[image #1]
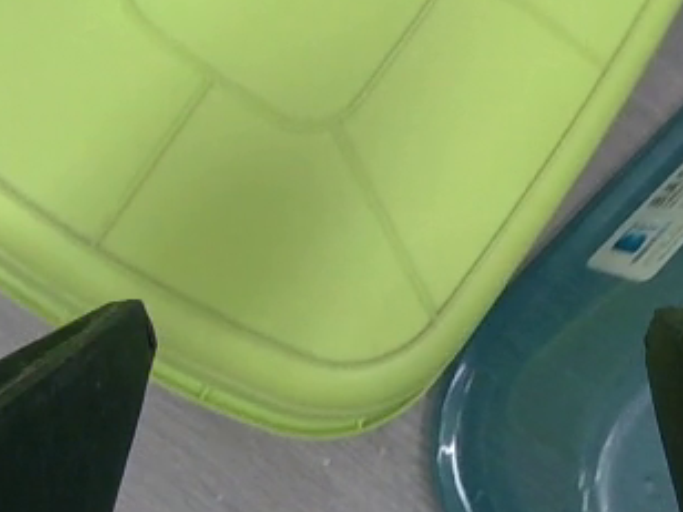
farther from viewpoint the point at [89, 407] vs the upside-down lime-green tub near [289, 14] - The upside-down lime-green tub near [289, 14].
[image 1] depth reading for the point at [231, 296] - 0.274 m.
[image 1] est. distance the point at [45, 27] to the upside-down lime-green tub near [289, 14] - 0.074 m.
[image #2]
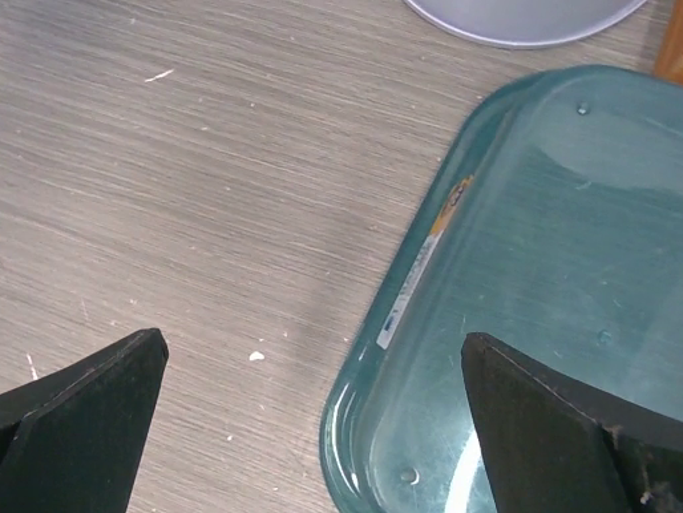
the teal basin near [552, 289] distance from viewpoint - 0.296 m.
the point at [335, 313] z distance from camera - 0.387 m.
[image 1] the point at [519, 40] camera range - 0.290 m.
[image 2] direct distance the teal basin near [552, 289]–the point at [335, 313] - 0.154 m.
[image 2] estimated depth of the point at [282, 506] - 0.366 m.
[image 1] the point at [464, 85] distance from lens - 0.286 m.
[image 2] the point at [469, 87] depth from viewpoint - 0.409 m.
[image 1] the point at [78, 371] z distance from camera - 0.123 m.
